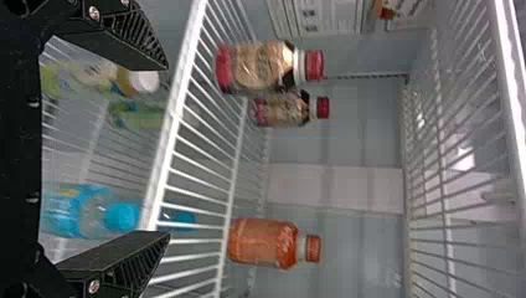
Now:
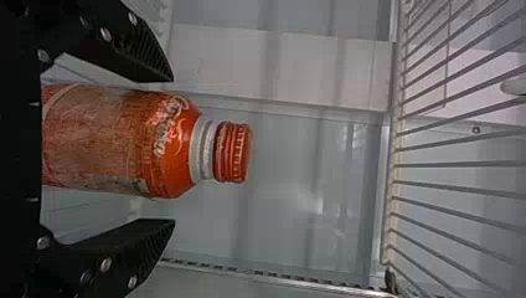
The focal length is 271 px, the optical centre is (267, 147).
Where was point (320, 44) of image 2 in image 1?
[357, 172]
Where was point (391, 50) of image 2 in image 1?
[402, 174]
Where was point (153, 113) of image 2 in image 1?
[280, 233]
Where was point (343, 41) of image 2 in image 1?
[371, 169]
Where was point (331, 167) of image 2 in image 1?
[371, 249]
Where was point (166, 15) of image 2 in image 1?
[266, 159]
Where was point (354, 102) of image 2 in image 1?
[381, 207]
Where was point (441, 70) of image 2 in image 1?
[422, 197]
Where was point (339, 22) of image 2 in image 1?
[368, 157]
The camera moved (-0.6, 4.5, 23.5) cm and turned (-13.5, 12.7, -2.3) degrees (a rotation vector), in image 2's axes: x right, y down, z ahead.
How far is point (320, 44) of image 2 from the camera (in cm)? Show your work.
Same point in image 1: (357, 172)
Lens distortion: small
Corrected for the turn = (357, 172) rotated by (13.5, -12.7, 2.3) degrees = (294, 110)
Disparity in y = 110 − 44 = 66 px
Pixels from centre = 110 − 147 = -37 px
Depth = (focal length × move down − pixels from centre × move ahead) / disparity = (271 × 4.5 − (-37) × 23.5) / 66 = (1219.5 − (-869.5)) / 66 = 2089 / 66 = 31.7 cm
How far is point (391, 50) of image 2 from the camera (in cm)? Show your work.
Same point in image 1: (402, 174)
Lens distortion: small
Corrected for the turn = (402, 174) rotated by (13.5, -12.7, 2.3) degrees = (334, 114)
Disparity in y = 114 − 50 = 64 px
Pixels from centre = 114 − 147 = -33 px
Depth = (focal length × move down − pixels from centre × move ahead) / disparity = (271 × 4.5 − (-33) × 23.5) / 64 = (1219.5 − (-775.5)) / 64 = 1995 / 64 = 31.2 cm
